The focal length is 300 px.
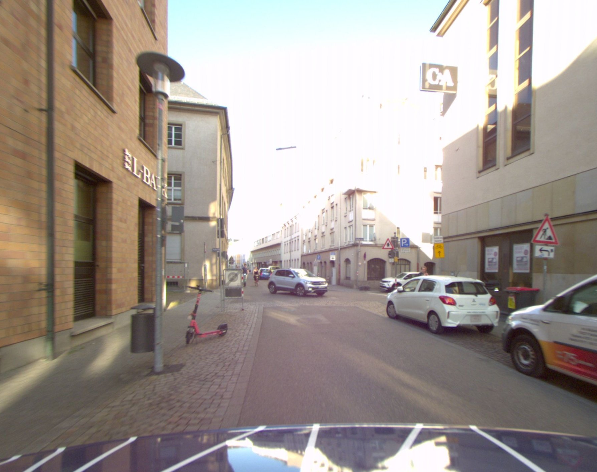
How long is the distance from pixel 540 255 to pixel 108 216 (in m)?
10.5

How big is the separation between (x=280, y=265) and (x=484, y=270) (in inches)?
2147

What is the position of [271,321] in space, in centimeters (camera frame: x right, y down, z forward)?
(-83, 278, 967)

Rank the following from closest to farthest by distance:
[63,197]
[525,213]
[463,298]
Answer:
[63,197], [463,298], [525,213]

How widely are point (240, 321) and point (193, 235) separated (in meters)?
14.5

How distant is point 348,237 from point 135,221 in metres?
19.5

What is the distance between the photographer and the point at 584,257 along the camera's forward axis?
22.2 ft

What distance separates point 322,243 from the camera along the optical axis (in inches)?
1374

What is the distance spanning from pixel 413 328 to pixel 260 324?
4618 millimetres

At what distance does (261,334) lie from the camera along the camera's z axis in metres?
7.71

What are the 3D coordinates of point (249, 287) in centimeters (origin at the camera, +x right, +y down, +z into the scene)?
(-393, 433, 2490)

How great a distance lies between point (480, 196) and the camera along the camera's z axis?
1068 centimetres

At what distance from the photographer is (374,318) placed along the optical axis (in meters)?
10.4

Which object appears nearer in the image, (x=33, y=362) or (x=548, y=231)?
(x=33, y=362)

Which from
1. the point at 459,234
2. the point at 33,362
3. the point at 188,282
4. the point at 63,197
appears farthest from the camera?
the point at 188,282

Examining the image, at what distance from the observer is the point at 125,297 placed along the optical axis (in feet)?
26.6

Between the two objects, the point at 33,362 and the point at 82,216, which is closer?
the point at 33,362

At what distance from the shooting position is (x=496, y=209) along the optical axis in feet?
32.2

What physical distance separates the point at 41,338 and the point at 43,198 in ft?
7.23

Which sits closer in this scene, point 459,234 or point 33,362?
point 33,362

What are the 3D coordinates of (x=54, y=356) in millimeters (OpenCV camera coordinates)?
(-4219, 2117, 5378)

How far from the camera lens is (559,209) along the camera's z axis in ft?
24.7

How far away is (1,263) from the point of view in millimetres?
4590
